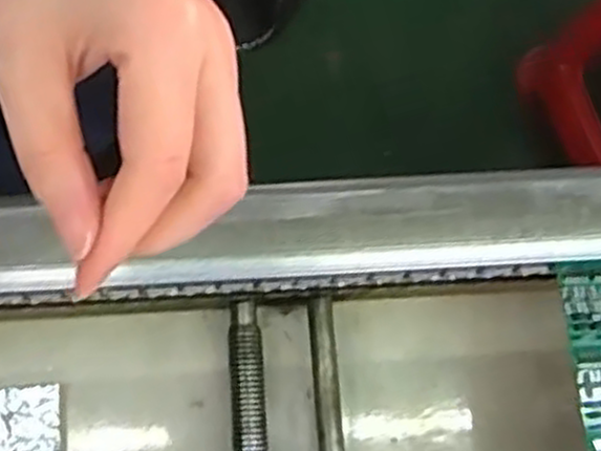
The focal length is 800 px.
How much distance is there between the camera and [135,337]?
50.5 cm

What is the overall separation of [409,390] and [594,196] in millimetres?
168

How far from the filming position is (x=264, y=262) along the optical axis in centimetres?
40.6

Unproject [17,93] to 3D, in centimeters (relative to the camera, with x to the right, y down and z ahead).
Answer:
(-7.6, -3.5, 21.0)

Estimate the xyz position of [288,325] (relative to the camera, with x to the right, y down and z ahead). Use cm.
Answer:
(-0.8, 5.9, 50.8)

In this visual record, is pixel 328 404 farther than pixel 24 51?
Yes

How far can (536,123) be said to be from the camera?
1.178 meters

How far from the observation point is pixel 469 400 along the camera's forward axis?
1.661 ft

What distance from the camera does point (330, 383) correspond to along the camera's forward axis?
1.528ft

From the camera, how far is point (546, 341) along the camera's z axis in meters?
0.500

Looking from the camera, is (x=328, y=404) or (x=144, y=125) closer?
(x=144, y=125)

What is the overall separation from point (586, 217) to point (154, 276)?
0.218 metres

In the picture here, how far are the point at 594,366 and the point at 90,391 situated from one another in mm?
284

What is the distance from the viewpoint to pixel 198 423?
1.625 feet

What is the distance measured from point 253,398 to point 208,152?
27.5 centimetres

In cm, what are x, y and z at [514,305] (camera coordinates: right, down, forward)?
(13.1, 4.7, 51.1)

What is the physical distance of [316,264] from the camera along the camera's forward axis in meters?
0.408

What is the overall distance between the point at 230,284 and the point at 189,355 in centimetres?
11.0

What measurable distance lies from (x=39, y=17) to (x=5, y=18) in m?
0.014

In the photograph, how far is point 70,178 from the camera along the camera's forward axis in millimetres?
209
